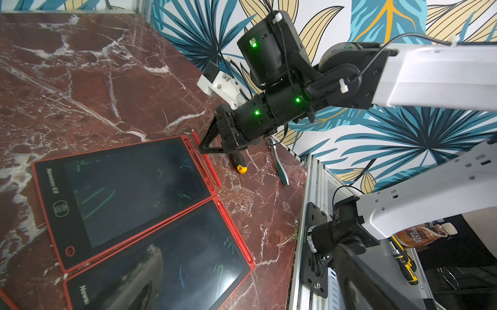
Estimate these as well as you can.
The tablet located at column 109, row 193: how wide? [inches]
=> 5.6in.
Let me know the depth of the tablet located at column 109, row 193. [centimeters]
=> 25.7cm.
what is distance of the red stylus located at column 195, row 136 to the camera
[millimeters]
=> 405mm.
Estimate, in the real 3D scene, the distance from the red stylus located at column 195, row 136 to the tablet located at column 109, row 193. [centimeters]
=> 19.3cm.
